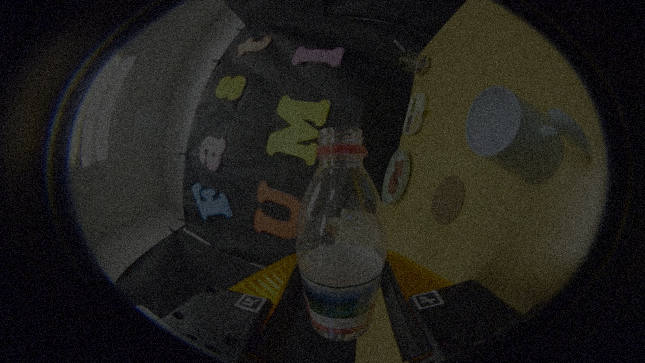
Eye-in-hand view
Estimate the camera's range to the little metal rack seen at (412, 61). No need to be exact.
Approx. 442 mm

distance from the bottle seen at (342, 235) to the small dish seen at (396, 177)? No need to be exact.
Approx. 498 mm

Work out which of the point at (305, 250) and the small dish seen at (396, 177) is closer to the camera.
The point at (305, 250)

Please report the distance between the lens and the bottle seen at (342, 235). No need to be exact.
Approx. 94 mm

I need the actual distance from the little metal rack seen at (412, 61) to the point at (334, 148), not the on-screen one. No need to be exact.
Approx. 641 mm

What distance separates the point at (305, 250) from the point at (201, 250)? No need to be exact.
Approx. 1299 mm

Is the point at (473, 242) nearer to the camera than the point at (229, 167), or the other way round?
The point at (473, 242)

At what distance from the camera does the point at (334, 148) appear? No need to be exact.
Approx. 99 mm

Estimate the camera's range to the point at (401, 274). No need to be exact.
Approx. 93 mm

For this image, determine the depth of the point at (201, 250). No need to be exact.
Approx. 975 mm

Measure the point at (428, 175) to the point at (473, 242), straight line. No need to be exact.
Approx. 237 mm

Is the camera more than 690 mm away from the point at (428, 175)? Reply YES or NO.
NO

